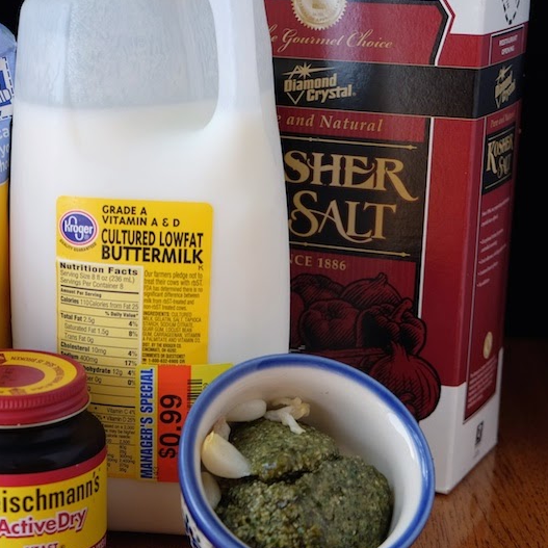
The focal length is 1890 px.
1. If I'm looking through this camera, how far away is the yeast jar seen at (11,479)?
639mm
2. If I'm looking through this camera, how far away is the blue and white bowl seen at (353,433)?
676mm
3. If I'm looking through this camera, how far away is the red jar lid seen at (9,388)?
652mm
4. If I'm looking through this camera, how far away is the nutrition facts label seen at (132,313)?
691mm
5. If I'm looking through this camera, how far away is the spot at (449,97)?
710mm
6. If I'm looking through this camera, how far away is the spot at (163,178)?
677mm
